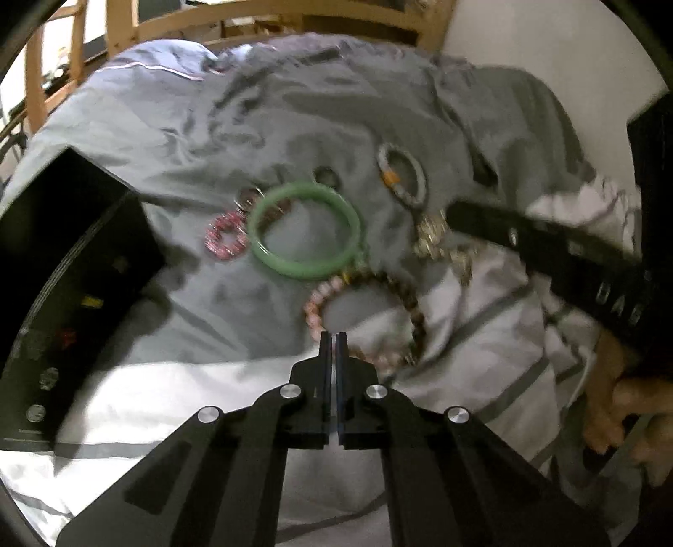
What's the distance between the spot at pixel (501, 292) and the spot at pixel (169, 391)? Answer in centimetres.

around 20.3 centimetres

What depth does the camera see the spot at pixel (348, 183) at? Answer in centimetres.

around 18.9 centimetres

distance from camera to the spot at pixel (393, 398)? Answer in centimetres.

around 7.4 centimetres

